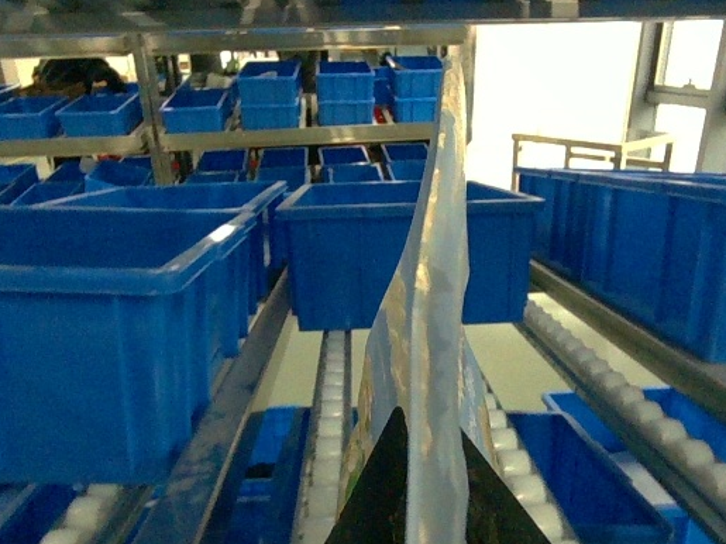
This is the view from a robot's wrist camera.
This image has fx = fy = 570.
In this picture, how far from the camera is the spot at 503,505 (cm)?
Around 7.2 cm.

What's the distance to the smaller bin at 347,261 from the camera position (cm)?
Around 72.6 cm.

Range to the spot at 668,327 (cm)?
Around 62.1 cm.

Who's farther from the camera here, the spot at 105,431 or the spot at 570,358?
The spot at 570,358.

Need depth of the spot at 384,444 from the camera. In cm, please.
Around 8.3 cm.

